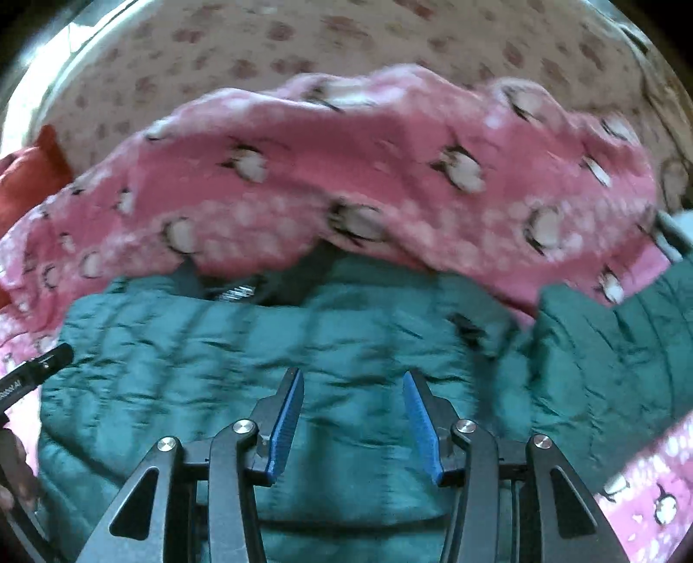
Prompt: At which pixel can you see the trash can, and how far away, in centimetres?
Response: I'd need a view that shows the trash can, and this one doesn't.

Prompt: How much distance separates the camera from pixel (321, 191)? Tell me briefly.
Response: Depth: 21.2 cm.

Prompt: How far is the collar @ (304, 277) from pixel (228, 183)? Tell me briefly.
Response: Roughly 12.1 cm in a straight line.

Prompt: What's the 3D distance pixel (552, 175) to pixel (394, 318)? Tell me briefly.
Response: About 21.9 cm apart.

